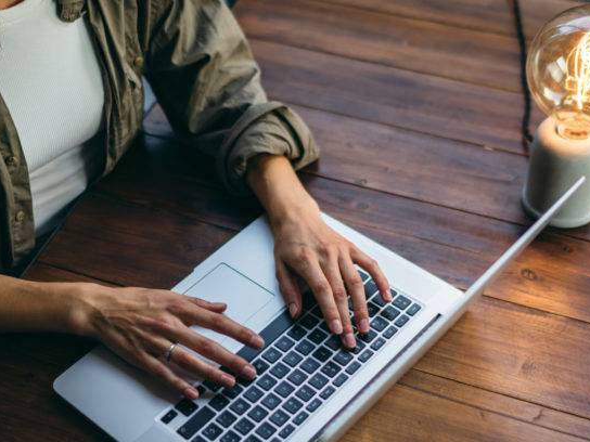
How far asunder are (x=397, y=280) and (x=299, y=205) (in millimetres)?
151

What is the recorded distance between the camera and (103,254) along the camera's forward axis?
1.06m

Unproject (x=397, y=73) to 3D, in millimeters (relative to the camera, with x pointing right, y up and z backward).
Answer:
(148, 215, -1331)

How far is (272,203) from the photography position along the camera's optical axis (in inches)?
42.6

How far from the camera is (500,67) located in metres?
1.34

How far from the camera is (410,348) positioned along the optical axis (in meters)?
0.88

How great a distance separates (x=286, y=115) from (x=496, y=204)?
28cm

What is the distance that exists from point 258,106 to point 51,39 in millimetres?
266

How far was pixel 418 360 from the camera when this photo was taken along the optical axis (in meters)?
0.94

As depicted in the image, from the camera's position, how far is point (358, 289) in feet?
3.20

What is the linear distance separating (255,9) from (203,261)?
57cm

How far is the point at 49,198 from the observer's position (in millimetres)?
1177

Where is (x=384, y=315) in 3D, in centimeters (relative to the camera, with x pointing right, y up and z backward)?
(9, -10, -97)

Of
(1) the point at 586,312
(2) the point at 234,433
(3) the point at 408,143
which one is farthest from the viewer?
(3) the point at 408,143

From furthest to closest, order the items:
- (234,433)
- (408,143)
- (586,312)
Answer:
(408,143) → (586,312) → (234,433)

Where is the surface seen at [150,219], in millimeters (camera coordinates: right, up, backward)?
(-176, 2, -1102)

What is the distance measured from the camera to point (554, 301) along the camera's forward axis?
3.33ft

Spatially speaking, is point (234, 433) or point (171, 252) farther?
point (171, 252)

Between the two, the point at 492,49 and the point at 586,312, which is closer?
the point at 586,312

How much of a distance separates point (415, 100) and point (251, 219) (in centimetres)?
33

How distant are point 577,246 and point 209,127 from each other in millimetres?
481

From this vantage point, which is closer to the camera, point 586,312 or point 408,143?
point 586,312

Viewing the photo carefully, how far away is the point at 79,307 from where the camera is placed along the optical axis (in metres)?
0.94
